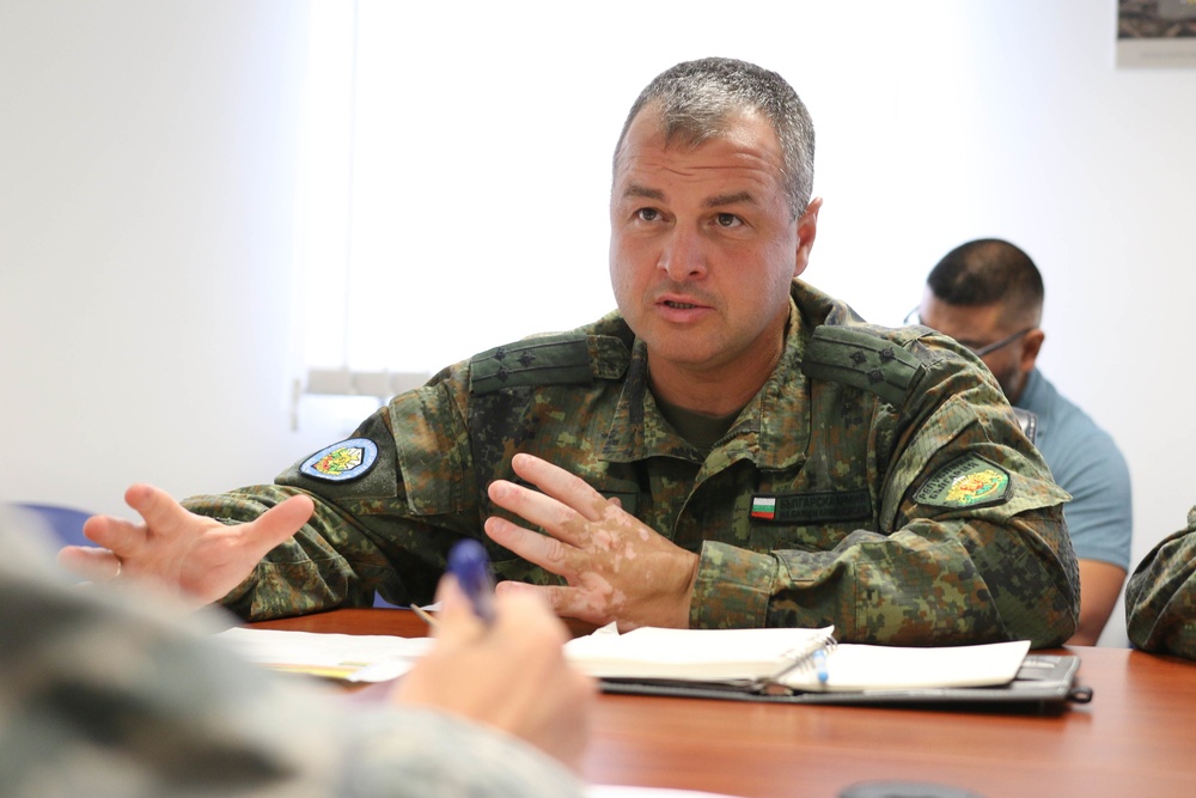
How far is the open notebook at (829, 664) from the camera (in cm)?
181.5
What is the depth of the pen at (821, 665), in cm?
184.7
